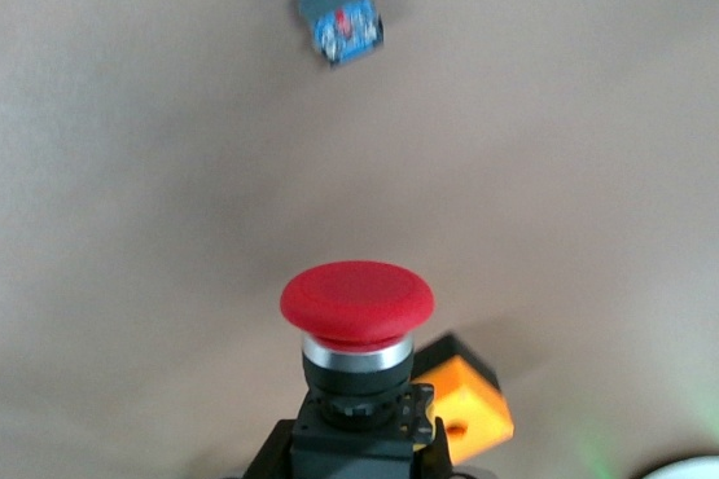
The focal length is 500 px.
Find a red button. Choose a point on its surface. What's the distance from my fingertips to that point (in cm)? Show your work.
Where the fingertips would meet: pixel (357, 443), depth ~ 16.4 cm
Red button: pixel (354, 304), depth ~ 12.7 cm
Ahead = object depth - fingertip depth = 12.7 - 16.4 = -3.7 cm
Right of the fingertips ~ 0.2 cm
Down from the fingertips ~ -4.9 cm
Straight-line distance = sqrt(ahead**2 + right**2 + down**2) = sqrt((-3.7)**2 + 0.2**2 + (-4.9)**2) = 6.1 cm
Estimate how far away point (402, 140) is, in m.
0.33
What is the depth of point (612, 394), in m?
0.50
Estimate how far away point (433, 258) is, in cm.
38.5
